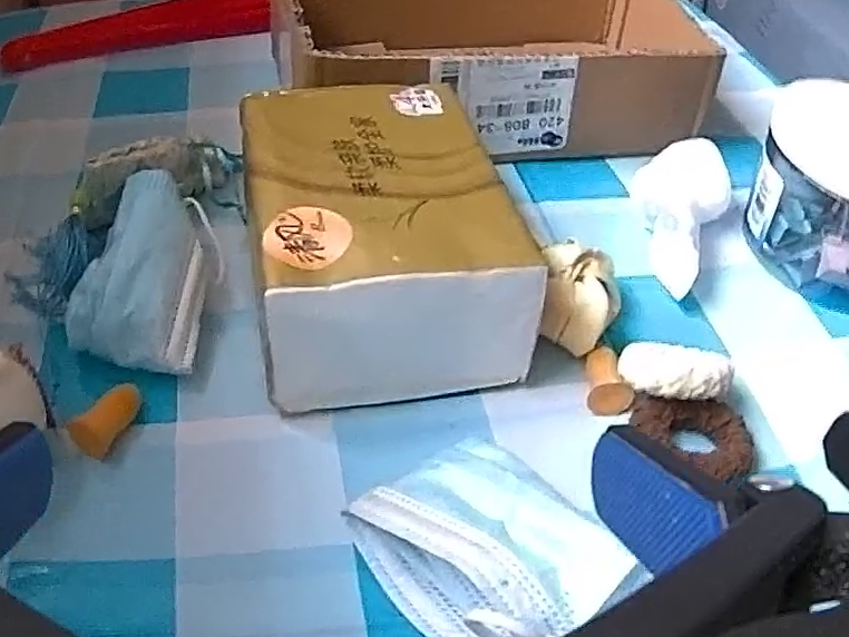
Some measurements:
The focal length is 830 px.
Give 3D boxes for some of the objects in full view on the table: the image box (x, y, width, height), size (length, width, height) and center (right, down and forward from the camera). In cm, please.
- light blue cloth pouch: [65, 169, 157, 206], [7.5, 4.6, 3.7], [-10.3, -1.3, 31.1] cm

